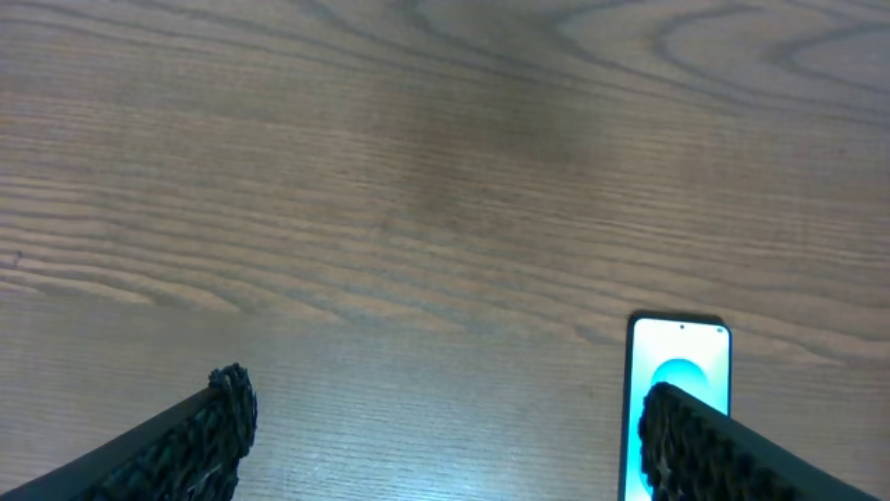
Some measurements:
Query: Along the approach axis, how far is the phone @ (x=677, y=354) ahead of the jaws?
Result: 18.9 centimetres.
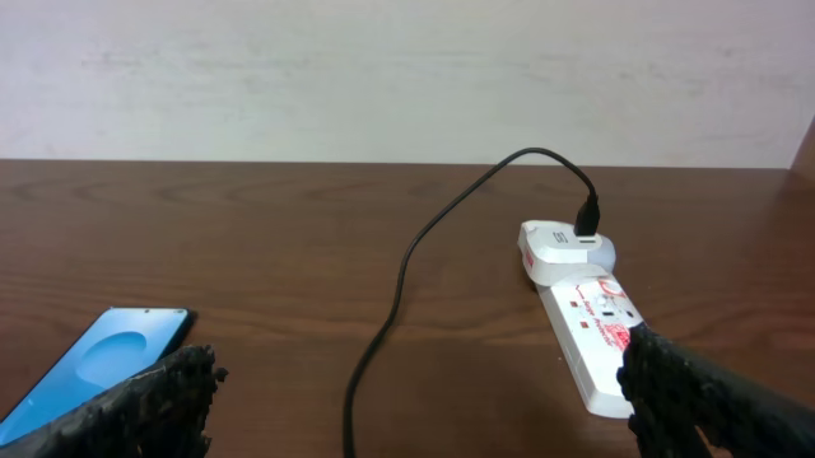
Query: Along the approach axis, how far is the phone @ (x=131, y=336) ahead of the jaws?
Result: 17.5 centimetres.
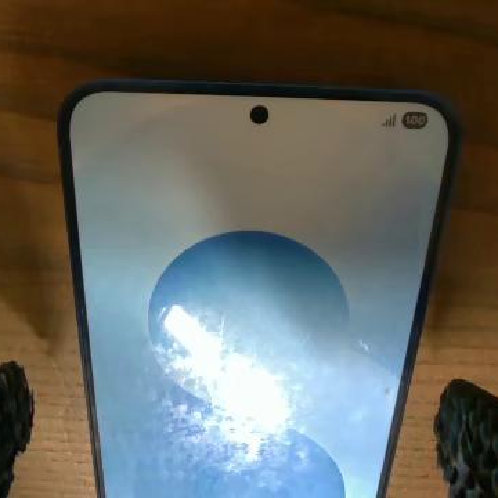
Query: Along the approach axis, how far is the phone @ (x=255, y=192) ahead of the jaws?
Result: 1.3 centimetres.
